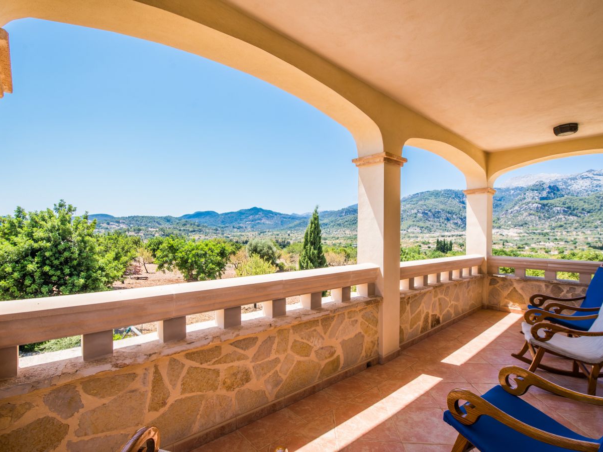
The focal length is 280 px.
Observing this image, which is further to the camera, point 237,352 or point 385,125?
point 385,125

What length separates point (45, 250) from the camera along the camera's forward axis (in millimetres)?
8532

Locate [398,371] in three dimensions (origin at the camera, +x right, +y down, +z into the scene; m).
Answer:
(0.96, 1.47, 2.88)

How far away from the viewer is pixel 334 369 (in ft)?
8.60

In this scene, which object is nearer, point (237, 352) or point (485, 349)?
point (237, 352)

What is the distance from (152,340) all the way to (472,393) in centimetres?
170

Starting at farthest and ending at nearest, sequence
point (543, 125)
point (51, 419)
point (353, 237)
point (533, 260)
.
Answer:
point (353, 237), point (533, 260), point (543, 125), point (51, 419)

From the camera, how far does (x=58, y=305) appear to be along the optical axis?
1.29 meters

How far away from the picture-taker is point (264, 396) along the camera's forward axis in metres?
2.10

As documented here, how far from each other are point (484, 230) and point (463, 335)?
7.53 ft

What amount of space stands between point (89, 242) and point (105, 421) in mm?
10591

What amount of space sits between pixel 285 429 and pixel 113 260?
12094 millimetres

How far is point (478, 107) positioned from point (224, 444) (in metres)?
4.11

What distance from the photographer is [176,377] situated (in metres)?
1.65

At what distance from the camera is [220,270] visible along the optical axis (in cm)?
1457

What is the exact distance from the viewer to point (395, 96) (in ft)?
10.1

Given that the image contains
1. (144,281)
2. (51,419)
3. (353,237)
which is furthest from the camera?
(353,237)

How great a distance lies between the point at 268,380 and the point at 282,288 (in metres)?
0.70

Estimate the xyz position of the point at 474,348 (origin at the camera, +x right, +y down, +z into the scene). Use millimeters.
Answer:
(2058, 1466, 3461)

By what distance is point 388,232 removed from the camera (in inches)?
122

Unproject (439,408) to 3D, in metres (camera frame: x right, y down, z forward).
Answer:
(1.07, 1.42, 2.24)

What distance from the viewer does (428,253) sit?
44.5 ft

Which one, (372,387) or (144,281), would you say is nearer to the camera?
(372,387)
